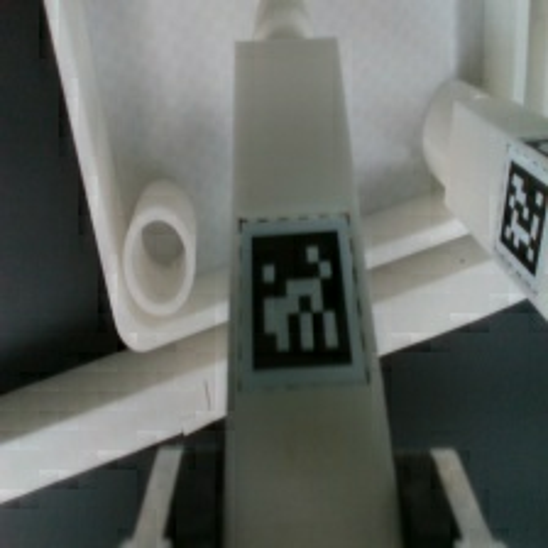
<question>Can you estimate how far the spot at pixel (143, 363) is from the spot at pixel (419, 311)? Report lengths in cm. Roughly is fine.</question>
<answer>Approximately 15 centimeters.</answer>
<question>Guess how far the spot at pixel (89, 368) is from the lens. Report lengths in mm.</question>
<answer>The depth is 219 millimeters.</answer>
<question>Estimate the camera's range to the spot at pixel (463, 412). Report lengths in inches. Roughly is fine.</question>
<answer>It's roughly 11 inches from the lens.</answer>
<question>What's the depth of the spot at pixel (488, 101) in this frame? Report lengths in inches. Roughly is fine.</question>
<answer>It's 7 inches away.</answer>
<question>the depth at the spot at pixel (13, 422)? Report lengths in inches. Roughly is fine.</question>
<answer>Roughly 8 inches from the viewpoint.</answer>
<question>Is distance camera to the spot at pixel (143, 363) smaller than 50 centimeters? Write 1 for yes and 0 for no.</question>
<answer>1</answer>
